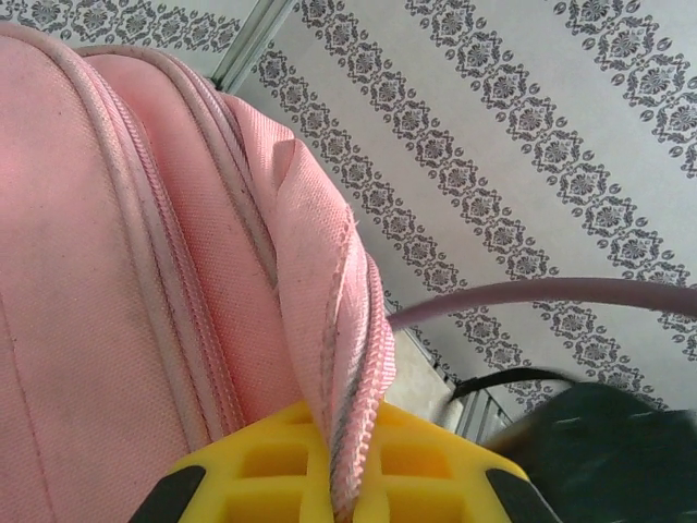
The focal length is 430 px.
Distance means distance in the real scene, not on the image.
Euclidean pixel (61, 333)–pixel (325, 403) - 8 cm
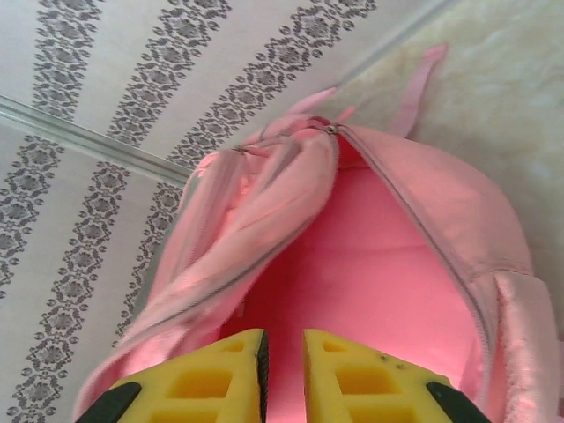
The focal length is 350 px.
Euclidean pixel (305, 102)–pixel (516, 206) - 38 cm
